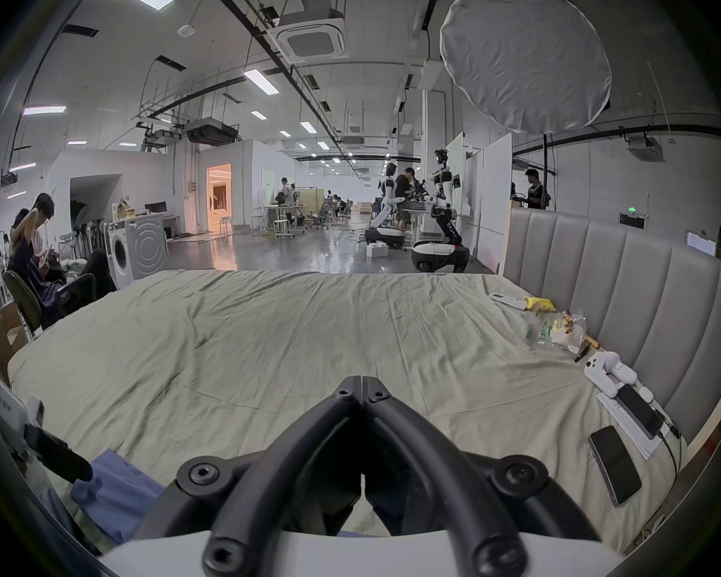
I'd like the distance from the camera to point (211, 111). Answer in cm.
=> Roughly 443.3 cm from the viewpoint.
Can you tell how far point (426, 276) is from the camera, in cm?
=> I'd estimate 101.8 cm.
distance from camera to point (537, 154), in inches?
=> Close to 227.3 in.
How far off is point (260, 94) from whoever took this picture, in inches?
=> About 183.8 in from the camera.
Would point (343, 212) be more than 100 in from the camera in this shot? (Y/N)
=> Y
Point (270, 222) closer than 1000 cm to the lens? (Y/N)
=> Y
